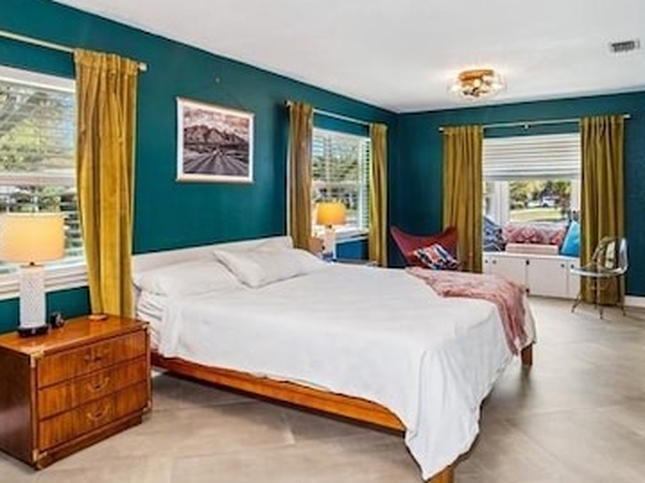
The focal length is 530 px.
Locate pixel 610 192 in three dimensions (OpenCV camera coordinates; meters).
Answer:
(3.31, -0.58, 6.12)

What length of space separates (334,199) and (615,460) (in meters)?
4.05

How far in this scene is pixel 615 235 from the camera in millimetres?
6135

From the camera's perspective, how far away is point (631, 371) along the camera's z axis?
402 cm

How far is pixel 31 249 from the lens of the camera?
8.66ft

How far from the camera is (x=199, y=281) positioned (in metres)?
3.59

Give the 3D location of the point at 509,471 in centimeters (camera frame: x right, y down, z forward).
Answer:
(88, 108, 262)

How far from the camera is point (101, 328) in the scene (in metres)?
2.98

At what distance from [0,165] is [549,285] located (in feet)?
19.8

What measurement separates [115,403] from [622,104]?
614 centimetres

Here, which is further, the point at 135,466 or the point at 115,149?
the point at 115,149

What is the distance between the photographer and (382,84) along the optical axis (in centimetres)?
560

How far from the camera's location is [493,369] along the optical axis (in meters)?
3.07

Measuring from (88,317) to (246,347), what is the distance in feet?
3.29

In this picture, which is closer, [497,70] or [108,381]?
[108,381]

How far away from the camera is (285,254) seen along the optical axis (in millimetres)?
4352

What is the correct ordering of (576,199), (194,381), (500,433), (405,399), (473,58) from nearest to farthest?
1. (405,399)
2. (500,433)
3. (194,381)
4. (473,58)
5. (576,199)

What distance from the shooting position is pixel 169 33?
3.77m

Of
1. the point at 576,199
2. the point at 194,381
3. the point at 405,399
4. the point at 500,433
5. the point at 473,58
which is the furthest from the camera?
the point at 576,199

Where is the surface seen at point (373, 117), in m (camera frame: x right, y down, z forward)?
(0.66, -1.65, 6.85)

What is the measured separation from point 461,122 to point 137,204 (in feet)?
15.7

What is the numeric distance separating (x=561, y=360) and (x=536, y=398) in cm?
91

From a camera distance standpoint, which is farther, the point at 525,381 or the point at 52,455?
the point at 525,381
